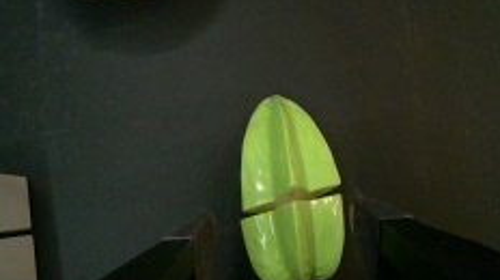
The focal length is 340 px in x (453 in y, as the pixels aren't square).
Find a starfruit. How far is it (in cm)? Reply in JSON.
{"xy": [294, 235], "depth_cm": 15.6}
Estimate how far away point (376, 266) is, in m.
0.126
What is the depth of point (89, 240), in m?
0.180
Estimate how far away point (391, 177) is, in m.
0.203
